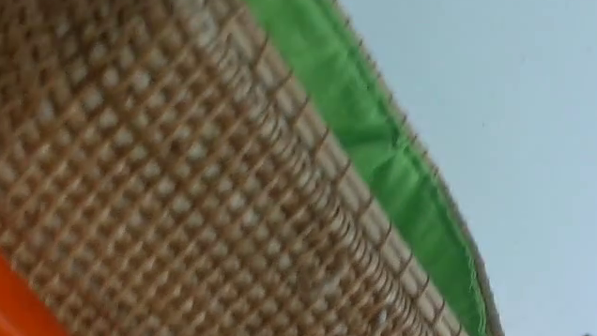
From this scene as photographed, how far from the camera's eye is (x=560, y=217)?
3.016 feet

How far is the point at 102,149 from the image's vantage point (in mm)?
258

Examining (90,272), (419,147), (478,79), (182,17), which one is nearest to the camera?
(182,17)

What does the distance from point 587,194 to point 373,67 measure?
546 millimetres

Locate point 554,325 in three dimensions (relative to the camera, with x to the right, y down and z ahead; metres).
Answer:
(0.311, 0.192, 1.008)

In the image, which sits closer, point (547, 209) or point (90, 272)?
point (90, 272)

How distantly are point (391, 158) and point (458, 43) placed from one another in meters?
0.406

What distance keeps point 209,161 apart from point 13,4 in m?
0.081

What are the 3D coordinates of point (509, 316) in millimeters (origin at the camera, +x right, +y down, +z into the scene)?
(254, 180, 1003)

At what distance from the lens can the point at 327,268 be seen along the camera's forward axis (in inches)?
11.26

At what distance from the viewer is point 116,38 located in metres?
0.253

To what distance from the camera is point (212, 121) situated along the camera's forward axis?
253 millimetres

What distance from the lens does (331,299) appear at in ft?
0.959

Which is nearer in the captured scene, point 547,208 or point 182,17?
point 182,17

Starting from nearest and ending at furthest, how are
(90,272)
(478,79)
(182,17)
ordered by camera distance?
(182,17)
(90,272)
(478,79)

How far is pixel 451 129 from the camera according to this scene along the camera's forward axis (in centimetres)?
86.6

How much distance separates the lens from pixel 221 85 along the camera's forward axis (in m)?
0.248

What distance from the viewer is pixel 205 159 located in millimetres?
261

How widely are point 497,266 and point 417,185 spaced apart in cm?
54.9

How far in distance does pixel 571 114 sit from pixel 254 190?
653 mm

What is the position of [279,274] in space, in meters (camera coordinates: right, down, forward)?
(-0.006, 0.036, 0.287)

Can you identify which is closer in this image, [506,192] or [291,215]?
[291,215]
